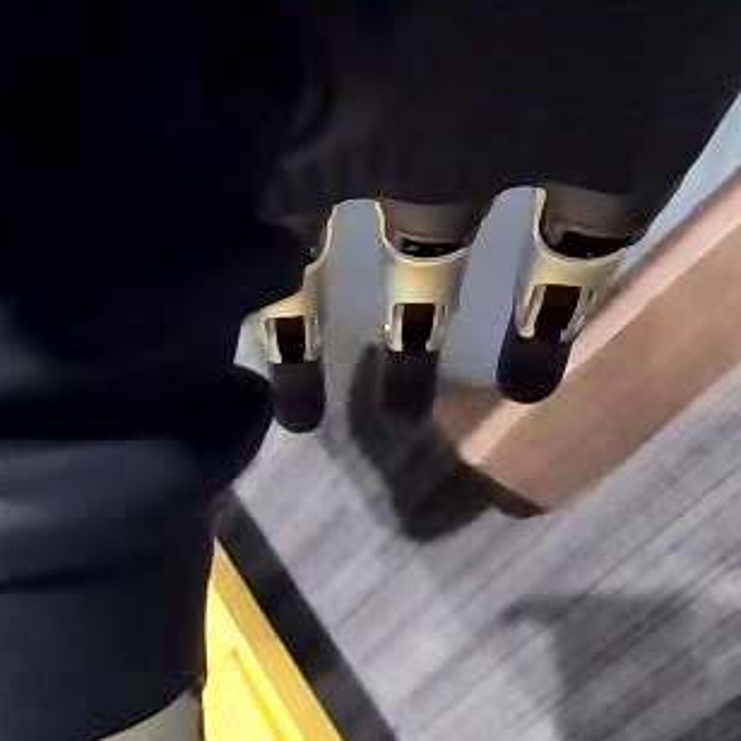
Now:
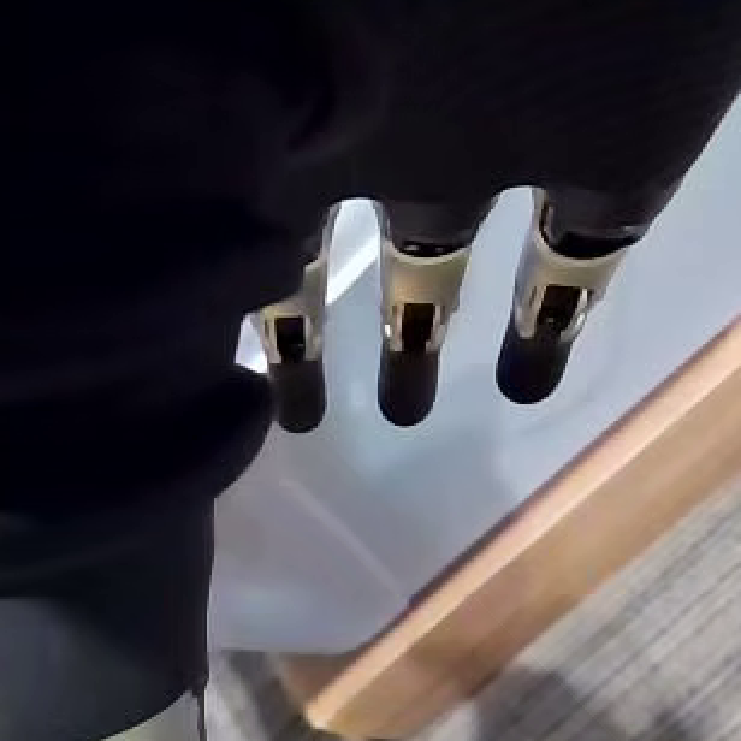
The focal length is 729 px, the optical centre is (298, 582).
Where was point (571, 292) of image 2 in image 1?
on the gripper
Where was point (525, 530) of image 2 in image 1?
[719, 219]
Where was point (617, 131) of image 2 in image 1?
on the gripper
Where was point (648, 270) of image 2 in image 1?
out of view
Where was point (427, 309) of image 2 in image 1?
on the gripper
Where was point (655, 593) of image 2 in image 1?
out of view
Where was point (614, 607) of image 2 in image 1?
out of view
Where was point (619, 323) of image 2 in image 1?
out of view
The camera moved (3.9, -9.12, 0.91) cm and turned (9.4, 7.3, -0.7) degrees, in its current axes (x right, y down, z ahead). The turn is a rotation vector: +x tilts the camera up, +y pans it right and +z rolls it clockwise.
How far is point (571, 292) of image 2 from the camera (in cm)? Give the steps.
Same point in image 1: it moves with the camera, so can't triangulate
Depth by eye ≈ 12.4 cm
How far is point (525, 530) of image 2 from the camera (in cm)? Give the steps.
Same point in image 1: (719, 219)
Lens distortion: small
Without the rotation = (719, 219) rotated by (-9.4, -7.3, 0.7) degrees = (585, 379)
Parallax in y = 379 - 530 = -151 px
Pixels from centre = 379 - 582 = -203 px
Depth = (focal length · move down - pixels from centre · move ahead) / parallax = (729 · (-9.12) - (-203) · 0.91) / (-151) = (-6648.48 - (-184.73)) / (-151) = -6463.75 / (-151) = 42.8 cm
